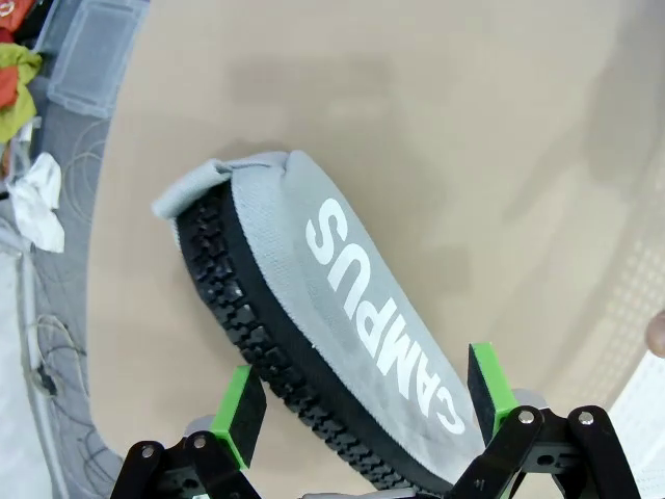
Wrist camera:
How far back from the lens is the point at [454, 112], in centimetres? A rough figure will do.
18 cm

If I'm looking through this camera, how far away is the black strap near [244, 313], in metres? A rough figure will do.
0.11 m

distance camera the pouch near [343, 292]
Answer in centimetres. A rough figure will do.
15 cm

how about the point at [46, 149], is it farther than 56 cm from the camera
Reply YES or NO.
YES

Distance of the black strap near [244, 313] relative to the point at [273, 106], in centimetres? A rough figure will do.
12 cm

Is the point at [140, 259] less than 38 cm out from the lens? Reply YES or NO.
YES

